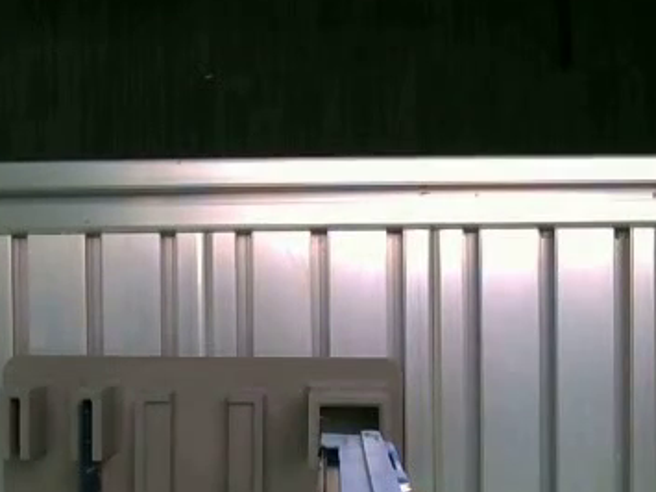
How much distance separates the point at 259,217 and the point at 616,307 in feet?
0.633

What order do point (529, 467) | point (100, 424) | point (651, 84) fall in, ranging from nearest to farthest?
point (100, 424) < point (529, 467) < point (651, 84)

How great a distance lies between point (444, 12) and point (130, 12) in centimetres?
50.6

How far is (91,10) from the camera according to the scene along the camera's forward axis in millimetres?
1211

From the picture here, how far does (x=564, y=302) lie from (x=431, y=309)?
0.070 meters

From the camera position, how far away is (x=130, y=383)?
0.370 m

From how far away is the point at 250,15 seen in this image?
3.960 ft

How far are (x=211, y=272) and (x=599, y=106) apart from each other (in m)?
0.980

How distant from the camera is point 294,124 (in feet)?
3.913

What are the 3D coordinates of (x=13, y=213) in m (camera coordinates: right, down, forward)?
(-0.165, -0.017, 0.384)

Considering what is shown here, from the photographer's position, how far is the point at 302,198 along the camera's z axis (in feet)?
1.264

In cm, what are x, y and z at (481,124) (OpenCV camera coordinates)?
(24.6, -19.2, 119.1)

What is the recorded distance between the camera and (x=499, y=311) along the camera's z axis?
0.382m

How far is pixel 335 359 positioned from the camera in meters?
0.375

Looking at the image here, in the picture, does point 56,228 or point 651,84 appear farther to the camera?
point 651,84

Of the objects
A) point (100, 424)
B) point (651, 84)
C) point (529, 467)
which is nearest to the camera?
point (100, 424)

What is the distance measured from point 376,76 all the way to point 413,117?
8.8 cm

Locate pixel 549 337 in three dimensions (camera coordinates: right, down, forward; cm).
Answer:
(11.6, 4.8, 38.1)

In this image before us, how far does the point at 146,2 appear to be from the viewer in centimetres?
121.1

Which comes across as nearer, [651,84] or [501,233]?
[501,233]

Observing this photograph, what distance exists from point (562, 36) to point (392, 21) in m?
0.275

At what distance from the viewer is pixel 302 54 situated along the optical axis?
3.941 feet

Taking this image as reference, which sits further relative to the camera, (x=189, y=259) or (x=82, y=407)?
(x=189, y=259)
